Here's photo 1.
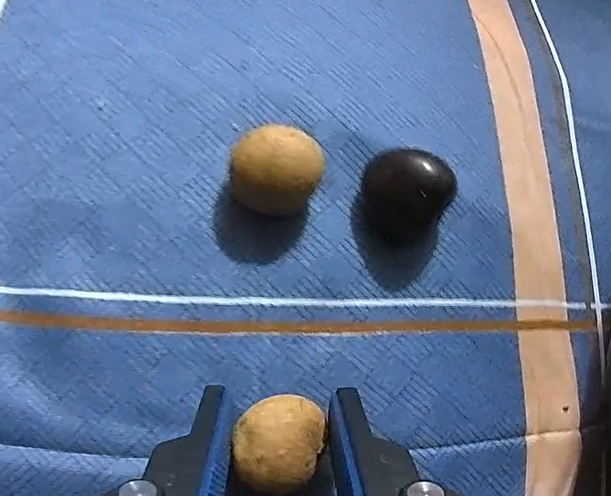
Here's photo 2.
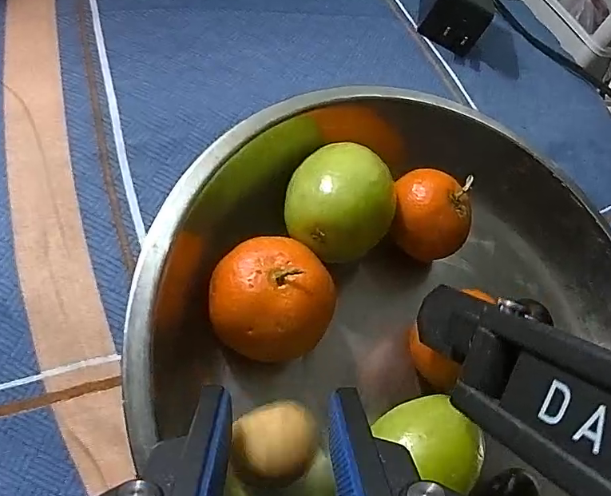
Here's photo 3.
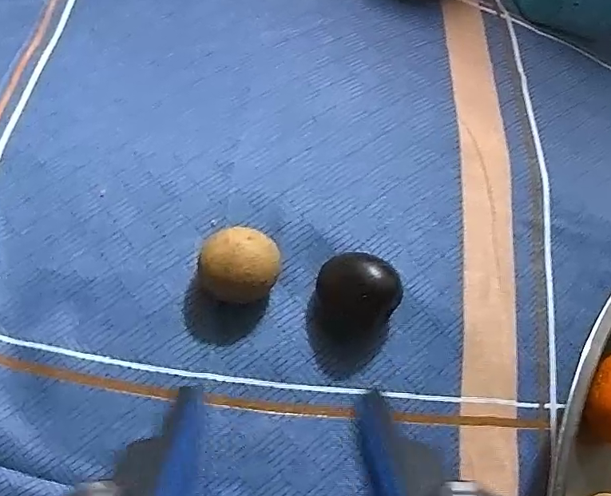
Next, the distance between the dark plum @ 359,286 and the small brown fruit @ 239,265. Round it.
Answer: 4 centimeters
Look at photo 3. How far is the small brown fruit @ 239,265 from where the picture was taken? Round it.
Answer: 15 centimeters
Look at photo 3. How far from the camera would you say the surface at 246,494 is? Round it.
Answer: 14 centimeters
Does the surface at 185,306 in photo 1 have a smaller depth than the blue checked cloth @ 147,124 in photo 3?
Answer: yes
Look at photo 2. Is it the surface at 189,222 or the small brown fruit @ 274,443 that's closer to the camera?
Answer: the small brown fruit @ 274,443
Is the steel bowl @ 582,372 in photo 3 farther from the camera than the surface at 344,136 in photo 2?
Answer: no
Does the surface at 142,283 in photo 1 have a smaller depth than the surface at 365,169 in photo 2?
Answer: yes
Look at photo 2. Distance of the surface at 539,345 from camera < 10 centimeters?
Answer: yes
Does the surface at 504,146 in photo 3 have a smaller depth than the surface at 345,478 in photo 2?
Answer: no
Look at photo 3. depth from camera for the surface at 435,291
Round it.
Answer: 18 centimeters
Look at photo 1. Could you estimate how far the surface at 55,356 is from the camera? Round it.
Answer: 10 centimeters
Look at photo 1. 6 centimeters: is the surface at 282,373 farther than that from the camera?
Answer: yes
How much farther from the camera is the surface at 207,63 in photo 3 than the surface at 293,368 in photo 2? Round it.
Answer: 4 centimeters
